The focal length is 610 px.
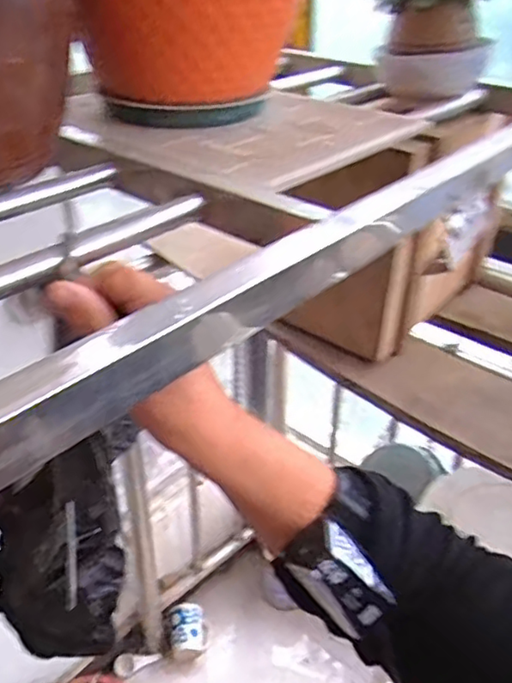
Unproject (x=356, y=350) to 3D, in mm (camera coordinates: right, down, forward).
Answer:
(125, 11, 772)

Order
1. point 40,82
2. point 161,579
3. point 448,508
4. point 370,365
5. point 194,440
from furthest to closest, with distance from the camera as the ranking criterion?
point 161,579, point 448,508, point 370,365, point 40,82, point 194,440

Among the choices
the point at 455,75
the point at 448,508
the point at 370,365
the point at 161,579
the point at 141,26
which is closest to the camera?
the point at 141,26

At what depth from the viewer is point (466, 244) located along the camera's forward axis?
87.3cm

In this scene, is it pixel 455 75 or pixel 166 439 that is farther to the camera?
pixel 455 75

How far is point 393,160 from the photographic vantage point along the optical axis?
0.630 meters

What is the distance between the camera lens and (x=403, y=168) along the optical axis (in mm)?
631

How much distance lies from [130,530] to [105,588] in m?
0.863

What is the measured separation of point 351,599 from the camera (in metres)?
0.342

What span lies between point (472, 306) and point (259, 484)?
66.0 centimetres

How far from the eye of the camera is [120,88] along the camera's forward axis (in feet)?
1.690

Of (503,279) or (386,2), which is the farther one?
(503,279)

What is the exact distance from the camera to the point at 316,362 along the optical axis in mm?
785

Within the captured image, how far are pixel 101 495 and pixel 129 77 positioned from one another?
34.0 centimetres

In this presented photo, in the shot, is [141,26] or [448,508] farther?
[448,508]

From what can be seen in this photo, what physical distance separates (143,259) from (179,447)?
680mm

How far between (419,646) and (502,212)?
2.436 ft

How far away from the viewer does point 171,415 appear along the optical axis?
346 millimetres

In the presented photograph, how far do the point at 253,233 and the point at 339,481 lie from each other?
0.572 ft

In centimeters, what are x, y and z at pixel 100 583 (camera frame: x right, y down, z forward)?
(-11.6, 17.9, 45.3)

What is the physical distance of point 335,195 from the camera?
0.689 metres

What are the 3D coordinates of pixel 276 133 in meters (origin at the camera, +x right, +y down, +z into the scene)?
(0.018, -0.182, 0.527)

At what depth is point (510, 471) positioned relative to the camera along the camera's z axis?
0.648 m
